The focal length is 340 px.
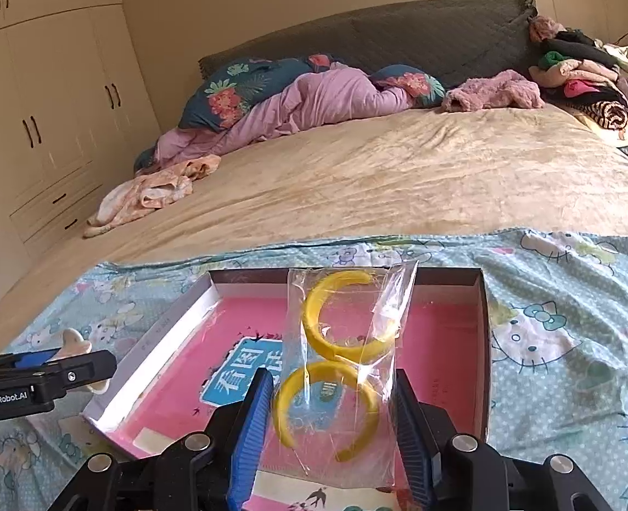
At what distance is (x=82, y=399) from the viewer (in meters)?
0.295

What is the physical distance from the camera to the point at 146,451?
8.48 inches

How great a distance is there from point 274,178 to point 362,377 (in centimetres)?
76.6

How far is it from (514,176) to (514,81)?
102.2 cm

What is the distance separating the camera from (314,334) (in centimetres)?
12.0

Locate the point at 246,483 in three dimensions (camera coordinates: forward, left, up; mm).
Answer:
(69, 18, -56)

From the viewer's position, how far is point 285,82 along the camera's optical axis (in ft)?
4.544

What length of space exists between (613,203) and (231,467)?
593 millimetres

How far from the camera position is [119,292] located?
49.5 cm

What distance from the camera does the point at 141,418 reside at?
25.3cm

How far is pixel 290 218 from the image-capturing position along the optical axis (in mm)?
559

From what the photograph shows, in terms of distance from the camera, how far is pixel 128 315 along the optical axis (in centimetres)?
41.6

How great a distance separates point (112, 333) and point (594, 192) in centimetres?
77.1

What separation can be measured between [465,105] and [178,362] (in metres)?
1.251

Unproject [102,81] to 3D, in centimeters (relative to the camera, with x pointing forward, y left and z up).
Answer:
(204.5, 169.0, 144.2)

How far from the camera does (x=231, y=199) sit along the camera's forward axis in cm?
76.3

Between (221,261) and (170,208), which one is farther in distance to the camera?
(170,208)

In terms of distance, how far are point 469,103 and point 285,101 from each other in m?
0.757

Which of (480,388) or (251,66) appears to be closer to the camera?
(480,388)

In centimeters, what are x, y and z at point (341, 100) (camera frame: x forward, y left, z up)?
(131.5, -10.9, 65.8)

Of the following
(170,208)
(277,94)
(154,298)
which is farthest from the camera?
(277,94)

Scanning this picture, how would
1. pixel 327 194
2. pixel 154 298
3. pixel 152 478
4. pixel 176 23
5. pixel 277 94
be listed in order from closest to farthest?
pixel 152 478 → pixel 154 298 → pixel 327 194 → pixel 277 94 → pixel 176 23

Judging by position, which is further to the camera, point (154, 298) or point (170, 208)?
point (170, 208)
